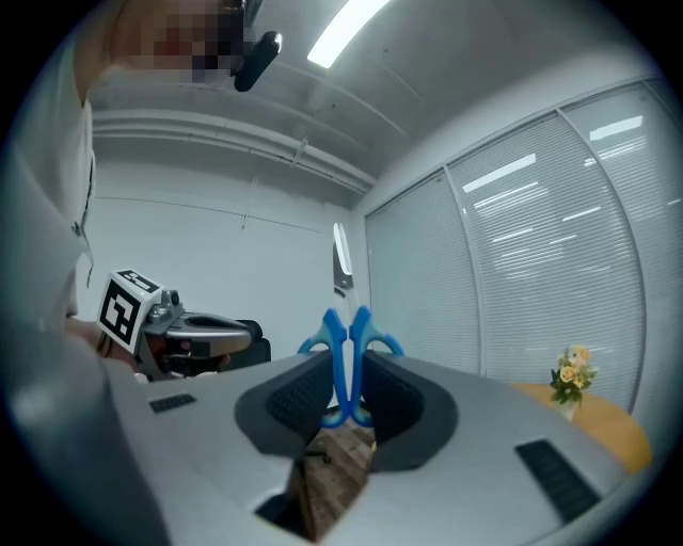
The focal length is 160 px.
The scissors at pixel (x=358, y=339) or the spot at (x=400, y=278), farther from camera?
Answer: The spot at (x=400, y=278).
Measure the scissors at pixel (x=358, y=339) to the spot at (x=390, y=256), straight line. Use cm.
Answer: 158.6 cm.
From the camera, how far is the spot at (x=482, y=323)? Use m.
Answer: 0.834 m.
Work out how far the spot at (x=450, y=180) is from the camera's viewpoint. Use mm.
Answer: 1081 mm.
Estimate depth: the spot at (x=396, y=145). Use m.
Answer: 1.587 m.
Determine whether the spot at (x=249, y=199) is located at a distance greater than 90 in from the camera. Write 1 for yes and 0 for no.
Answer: 0
